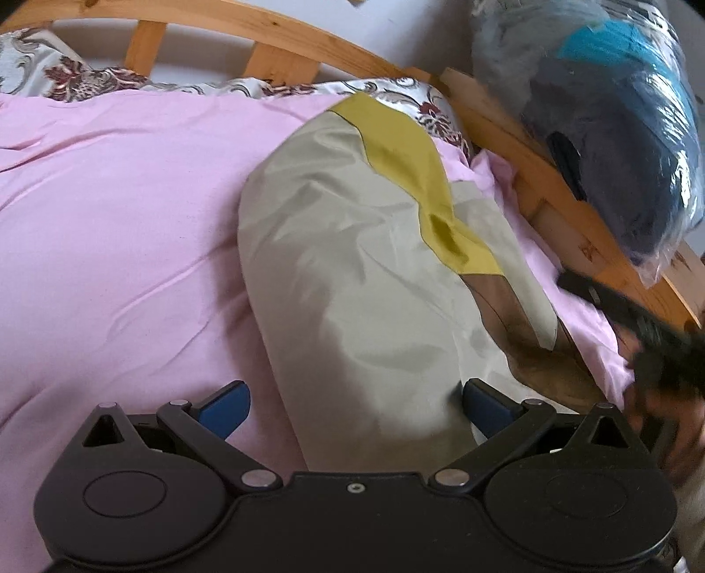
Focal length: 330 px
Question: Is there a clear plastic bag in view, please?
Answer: Yes, there is.

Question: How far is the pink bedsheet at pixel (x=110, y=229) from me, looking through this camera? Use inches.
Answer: 6.7

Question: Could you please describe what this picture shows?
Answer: A gripper is held over a bed with a pink sheet, where a beige, yellow and brown piece of fabric is laid out near a wooden frame and a clear plastic bag of items.

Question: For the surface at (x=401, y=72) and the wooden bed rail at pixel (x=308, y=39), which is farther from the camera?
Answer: surface at (x=401, y=72)

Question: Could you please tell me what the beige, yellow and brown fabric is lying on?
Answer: The pink sheet.

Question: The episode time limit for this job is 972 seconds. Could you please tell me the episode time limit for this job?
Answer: The episode time limit is 972 seconds.

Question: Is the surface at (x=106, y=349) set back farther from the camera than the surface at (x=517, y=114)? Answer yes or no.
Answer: no

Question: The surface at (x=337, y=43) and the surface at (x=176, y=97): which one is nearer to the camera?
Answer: surface at (x=176, y=97)

